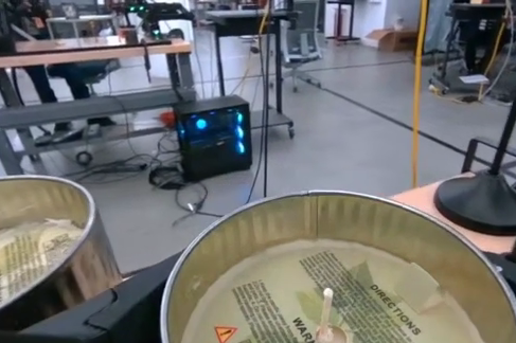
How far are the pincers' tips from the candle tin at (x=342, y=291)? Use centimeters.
About 1.4 centimeters straight-line.
